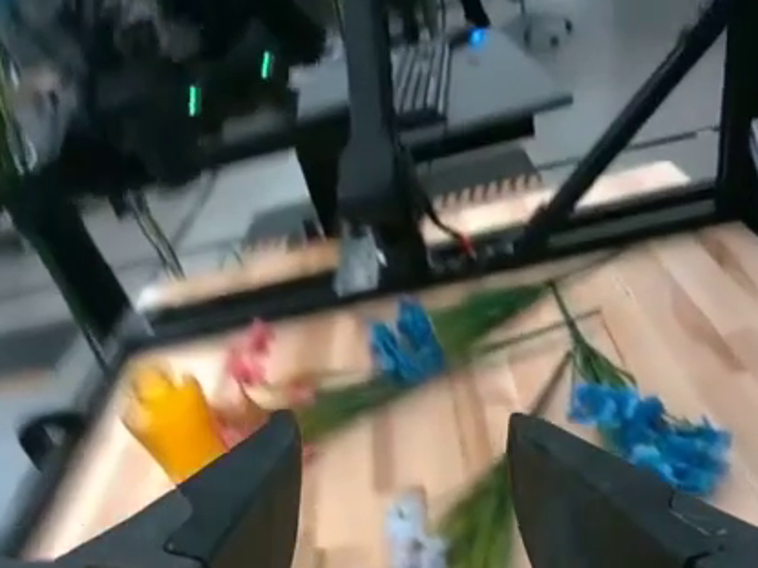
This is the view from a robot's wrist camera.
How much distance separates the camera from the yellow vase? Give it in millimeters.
509 millimetres.
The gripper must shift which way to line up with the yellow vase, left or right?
Left.
